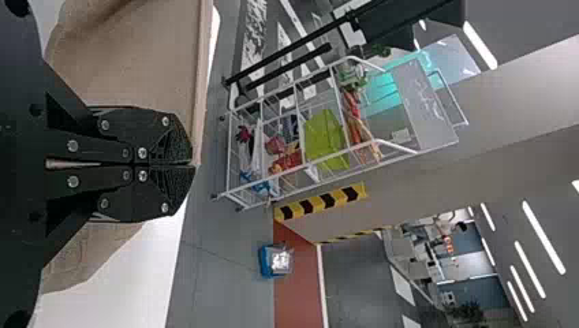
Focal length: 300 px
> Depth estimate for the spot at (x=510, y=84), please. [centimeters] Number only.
205.5
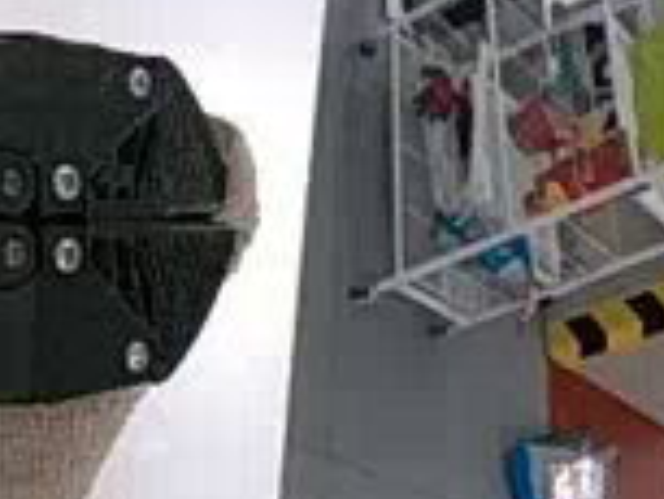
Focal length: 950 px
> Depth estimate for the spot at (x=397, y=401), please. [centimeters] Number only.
192.9
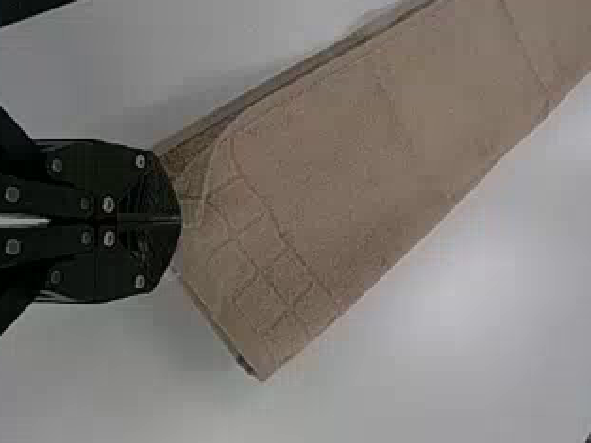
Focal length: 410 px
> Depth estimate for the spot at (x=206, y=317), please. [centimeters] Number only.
26.2
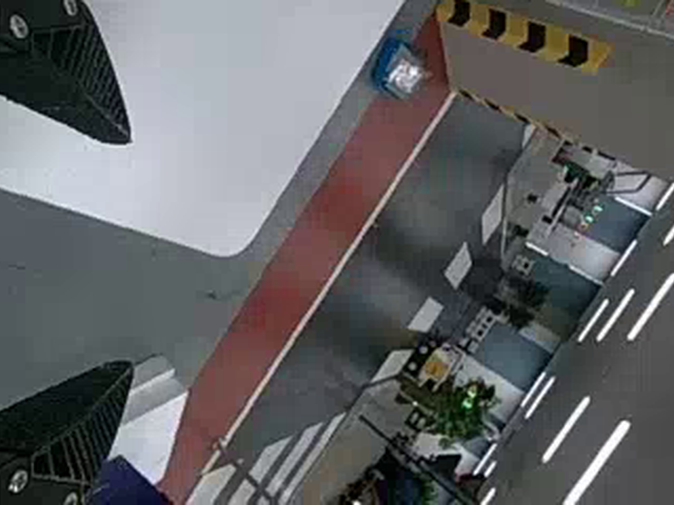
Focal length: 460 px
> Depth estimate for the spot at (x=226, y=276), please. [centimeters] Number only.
203.3
